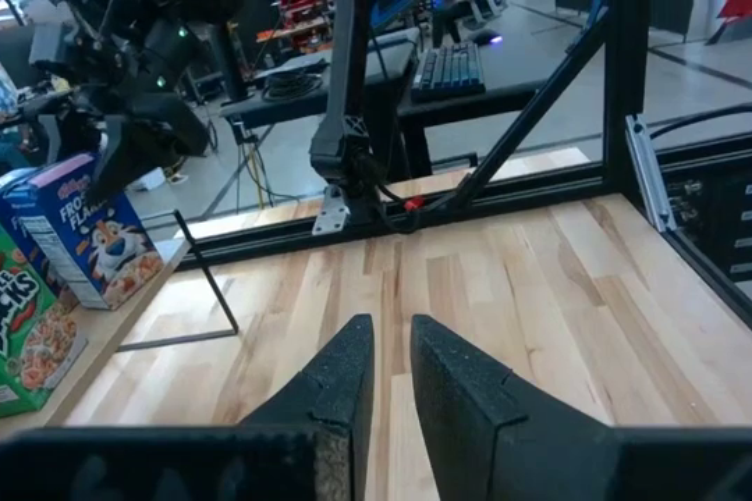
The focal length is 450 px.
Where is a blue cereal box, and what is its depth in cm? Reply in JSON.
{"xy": [91, 237], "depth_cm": 38.1}
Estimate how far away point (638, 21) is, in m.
0.504
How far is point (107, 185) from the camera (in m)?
0.375
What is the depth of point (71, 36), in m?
0.350
